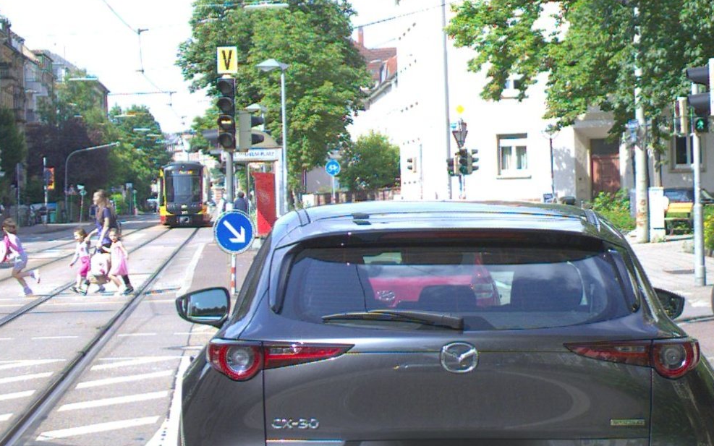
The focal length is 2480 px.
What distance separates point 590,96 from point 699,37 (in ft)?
93.1

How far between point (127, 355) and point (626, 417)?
16.3 metres

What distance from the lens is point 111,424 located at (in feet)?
54.4

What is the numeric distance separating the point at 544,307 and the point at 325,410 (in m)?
1.01

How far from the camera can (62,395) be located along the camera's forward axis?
19230 mm

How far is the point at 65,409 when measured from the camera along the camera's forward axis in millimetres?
17671

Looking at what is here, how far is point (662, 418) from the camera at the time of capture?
7.48 metres

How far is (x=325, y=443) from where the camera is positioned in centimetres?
745

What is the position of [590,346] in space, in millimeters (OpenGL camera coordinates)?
(705, -371, -7462)

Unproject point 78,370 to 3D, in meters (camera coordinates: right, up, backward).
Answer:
(-2.42, -1.28, -21.67)

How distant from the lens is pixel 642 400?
7465 mm

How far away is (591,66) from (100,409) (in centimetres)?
5698

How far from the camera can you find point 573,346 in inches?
294

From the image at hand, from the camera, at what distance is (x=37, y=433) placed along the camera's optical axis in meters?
16.0

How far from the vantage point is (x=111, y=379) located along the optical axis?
812 inches

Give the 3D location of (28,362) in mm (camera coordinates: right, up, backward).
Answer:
(-2991, -1266, -22690)
